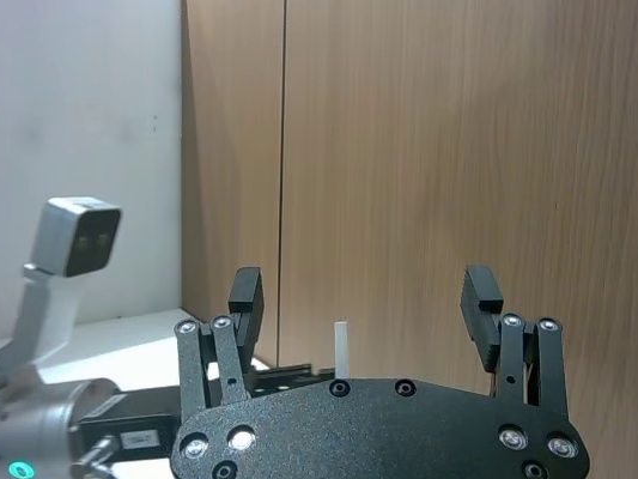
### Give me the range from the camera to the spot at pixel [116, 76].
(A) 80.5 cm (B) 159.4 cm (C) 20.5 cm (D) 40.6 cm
A

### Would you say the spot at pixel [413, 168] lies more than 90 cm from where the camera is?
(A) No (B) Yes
A

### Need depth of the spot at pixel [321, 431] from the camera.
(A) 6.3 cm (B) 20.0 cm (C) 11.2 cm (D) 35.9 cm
C

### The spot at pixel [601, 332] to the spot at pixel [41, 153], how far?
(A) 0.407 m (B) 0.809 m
B

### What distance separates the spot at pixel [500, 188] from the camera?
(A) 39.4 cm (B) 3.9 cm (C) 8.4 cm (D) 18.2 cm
A

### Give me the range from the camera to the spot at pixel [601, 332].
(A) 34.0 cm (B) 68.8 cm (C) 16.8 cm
A

